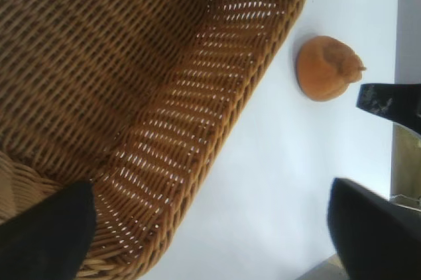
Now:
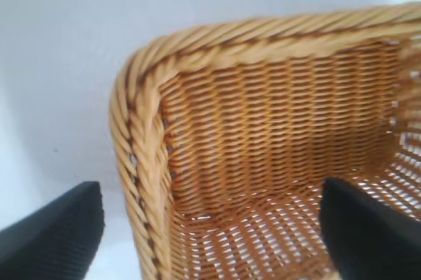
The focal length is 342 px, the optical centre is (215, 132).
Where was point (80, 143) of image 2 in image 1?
out of view
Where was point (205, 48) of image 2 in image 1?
out of view
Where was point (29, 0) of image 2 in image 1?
out of view
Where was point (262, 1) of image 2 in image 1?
out of view
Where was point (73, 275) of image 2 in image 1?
on the gripper
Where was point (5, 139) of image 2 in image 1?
out of view
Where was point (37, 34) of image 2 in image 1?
out of view
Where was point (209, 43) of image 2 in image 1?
out of view
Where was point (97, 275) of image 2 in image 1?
out of view
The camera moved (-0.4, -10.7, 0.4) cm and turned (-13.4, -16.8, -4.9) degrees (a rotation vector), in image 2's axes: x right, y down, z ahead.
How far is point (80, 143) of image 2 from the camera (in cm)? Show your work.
Same point in image 1: out of view, so can't triangulate
Depth ~ 23.4 cm
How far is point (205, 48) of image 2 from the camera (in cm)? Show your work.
Same point in image 1: out of view, so can't triangulate
Depth ~ 15.1 cm
